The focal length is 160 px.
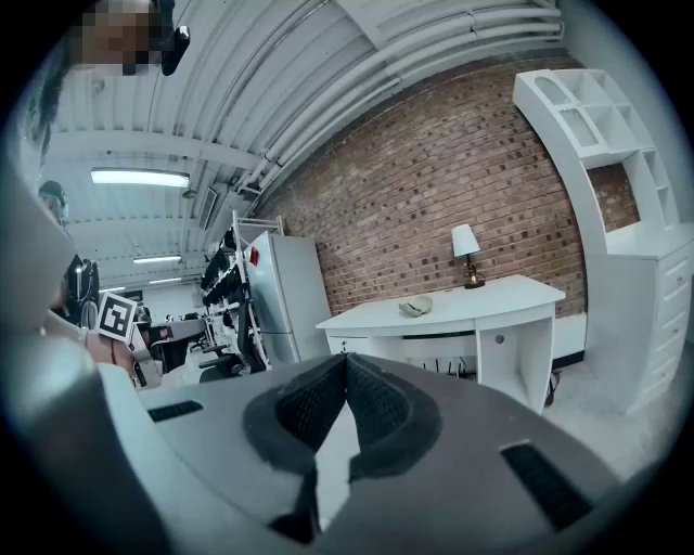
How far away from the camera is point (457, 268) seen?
3.282 ft

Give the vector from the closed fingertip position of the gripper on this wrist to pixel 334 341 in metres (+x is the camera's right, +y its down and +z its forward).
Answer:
(-0.070, 0.370, 0.877)

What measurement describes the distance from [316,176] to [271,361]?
1.986 m

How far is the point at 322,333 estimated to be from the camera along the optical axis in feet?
4.785

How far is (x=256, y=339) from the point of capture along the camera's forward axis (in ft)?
4.519

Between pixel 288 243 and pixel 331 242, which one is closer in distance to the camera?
pixel 288 243

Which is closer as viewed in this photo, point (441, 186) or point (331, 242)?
point (441, 186)

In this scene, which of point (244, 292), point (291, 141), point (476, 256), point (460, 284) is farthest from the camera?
point (291, 141)

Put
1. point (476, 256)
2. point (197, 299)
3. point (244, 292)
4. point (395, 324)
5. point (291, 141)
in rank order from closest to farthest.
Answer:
point (395, 324), point (476, 256), point (244, 292), point (291, 141), point (197, 299)

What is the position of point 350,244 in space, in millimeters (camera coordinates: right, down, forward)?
(36, -276, 1475)

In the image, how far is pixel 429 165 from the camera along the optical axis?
3.290 feet

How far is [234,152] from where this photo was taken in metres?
1.462

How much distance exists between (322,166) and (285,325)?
1.617 m

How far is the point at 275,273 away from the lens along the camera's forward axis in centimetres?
121.3

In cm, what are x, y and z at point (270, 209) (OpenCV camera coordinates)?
(-111.8, -95.4, 218.7)

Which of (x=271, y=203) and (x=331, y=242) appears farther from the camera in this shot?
(x=271, y=203)

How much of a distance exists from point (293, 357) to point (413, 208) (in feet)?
4.821

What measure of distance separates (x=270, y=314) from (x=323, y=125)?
1.852 meters

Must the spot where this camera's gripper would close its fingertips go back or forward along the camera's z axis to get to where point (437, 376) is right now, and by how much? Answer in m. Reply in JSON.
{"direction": "back", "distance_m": 0.035}

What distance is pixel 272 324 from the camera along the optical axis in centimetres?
128.0

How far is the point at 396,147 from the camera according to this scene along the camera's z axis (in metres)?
1.117

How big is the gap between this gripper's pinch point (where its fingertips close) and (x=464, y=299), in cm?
82.3

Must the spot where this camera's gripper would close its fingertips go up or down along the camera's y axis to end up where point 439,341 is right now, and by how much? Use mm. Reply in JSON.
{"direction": "down", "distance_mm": 388}

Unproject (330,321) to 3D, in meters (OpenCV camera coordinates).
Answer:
(-0.108, 0.303, 1.036)

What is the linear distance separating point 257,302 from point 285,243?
606 millimetres

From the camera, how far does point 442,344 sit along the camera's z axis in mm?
933

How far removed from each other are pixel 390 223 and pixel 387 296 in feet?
1.931
